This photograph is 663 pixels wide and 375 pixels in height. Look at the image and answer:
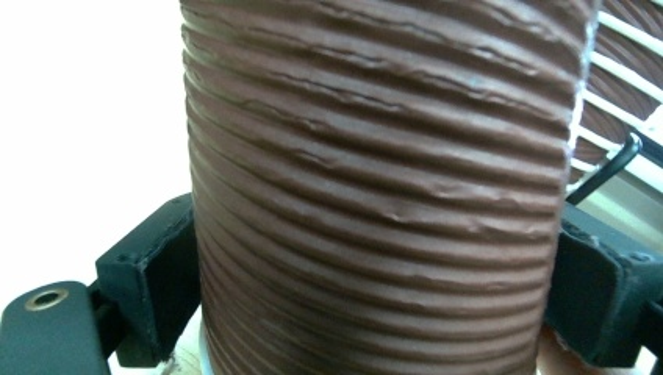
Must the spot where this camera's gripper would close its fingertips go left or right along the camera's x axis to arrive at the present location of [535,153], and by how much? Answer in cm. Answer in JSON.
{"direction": "right", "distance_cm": 2.2}

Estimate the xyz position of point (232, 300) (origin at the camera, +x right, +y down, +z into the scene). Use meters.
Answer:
(-0.018, 0.021, 0.062)

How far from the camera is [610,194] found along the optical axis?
139.3 centimetres

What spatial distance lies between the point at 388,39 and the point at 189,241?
6.0 cm

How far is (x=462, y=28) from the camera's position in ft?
0.137

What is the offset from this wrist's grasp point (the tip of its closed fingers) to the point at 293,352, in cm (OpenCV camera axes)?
(-1.5, 2.2, -5.5)

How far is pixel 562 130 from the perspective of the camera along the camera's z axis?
52mm

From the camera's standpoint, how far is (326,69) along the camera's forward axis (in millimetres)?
44

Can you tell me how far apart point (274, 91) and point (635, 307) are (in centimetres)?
7.6

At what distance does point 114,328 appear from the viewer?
0.210 ft

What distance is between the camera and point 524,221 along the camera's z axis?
5.3cm

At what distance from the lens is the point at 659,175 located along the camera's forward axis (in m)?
1.301

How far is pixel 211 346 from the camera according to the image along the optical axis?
0.234ft

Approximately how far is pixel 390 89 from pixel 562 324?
6.6cm

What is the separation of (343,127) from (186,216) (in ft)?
0.162

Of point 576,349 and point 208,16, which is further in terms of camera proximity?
point 576,349

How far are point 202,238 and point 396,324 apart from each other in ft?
0.126

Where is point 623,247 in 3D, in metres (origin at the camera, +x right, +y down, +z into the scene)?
(0.056, 0.012, 0.065)

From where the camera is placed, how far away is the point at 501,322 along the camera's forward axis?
2.23 inches

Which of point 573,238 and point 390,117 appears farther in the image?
point 573,238

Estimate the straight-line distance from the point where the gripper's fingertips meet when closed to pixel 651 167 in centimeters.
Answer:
170.9

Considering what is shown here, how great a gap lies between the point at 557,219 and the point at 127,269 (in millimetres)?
76

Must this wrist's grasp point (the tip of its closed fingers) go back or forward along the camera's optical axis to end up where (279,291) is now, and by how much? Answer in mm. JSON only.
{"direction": "back", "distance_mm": 57}

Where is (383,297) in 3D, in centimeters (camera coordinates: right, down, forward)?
(0.8, 1.7, 5.1)
